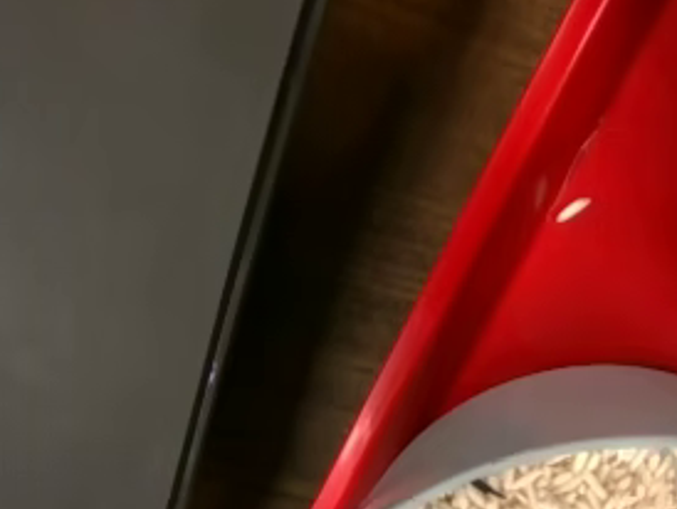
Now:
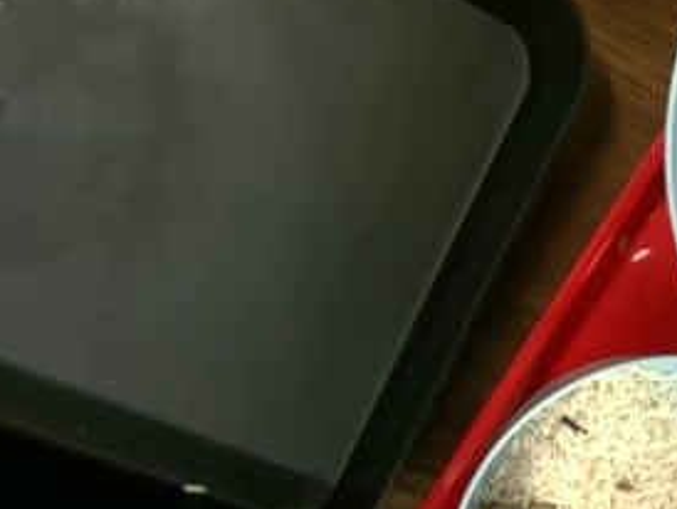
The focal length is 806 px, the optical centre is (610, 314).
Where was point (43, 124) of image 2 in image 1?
out of view
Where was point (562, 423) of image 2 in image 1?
[463, 484]
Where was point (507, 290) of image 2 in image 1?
[357, 276]
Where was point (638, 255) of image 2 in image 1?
[568, 211]
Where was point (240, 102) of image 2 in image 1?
out of view
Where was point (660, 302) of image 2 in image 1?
[615, 278]
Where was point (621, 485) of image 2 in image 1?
out of view
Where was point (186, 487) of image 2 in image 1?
out of view
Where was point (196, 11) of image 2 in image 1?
out of view
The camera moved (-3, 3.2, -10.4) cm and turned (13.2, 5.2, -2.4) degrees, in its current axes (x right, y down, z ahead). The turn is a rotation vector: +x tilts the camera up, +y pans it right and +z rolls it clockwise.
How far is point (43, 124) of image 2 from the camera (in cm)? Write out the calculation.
Same point in image 1: out of view, so can't triangulate
Depth by eye ≈ 21.3 cm
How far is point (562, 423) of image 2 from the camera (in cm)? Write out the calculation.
Same point in image 1: (463, 484)
Lens distortion: small
Corrected for the turn = (463, 484) rotated by (-13.2, -5.2, 2.4) degrees = (358, 689)
Disparity in y = 689 − 423 = 266 px
Pixels from centre = 689 − 314 = 375 px
Depth = (focal length × move down − pixels from centre × move ahead) ÷ disparity = (806 × 3.2 − 375 × (-10.4)) ÷ 266 = (2579.2 − (-3900)) ÷ 266 = 6479.2 ÷ 266 = 24.4 cm
